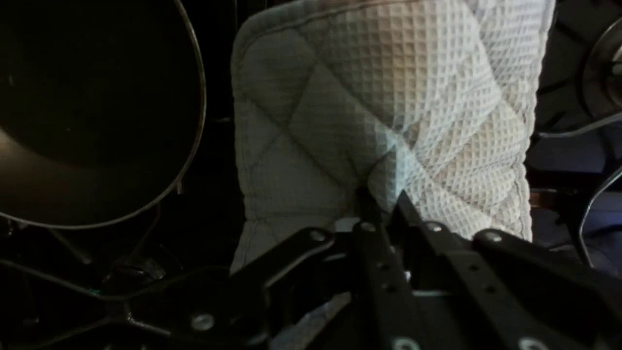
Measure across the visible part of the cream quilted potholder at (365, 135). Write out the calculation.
True span ~ 14.6 cm
Edge pixels: (236, 135), (530, 135)
Apparent span = 530 - 236 = 294 px
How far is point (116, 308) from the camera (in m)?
0.33
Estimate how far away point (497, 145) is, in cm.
17.0
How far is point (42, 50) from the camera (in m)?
0.24
